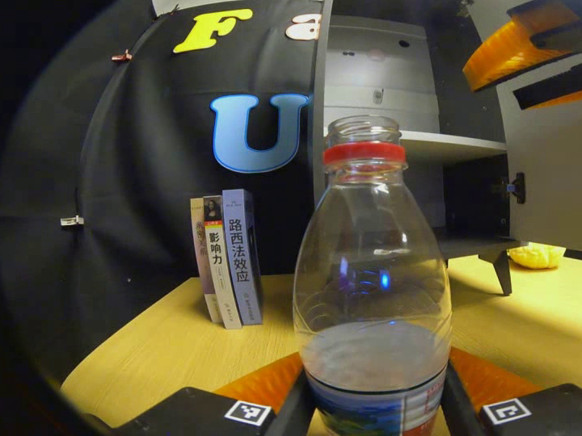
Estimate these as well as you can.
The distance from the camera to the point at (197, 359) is 31.5 centimeters.
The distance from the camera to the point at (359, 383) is 7.3 centimeters.
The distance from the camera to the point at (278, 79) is 77.3 centimeters.
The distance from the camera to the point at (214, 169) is 77.5 centimeters.
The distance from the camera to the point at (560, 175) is 21.7 centimeters.
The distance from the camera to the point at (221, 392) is 8.9 centimeters.
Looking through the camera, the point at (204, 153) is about 77.2 centimeters away.
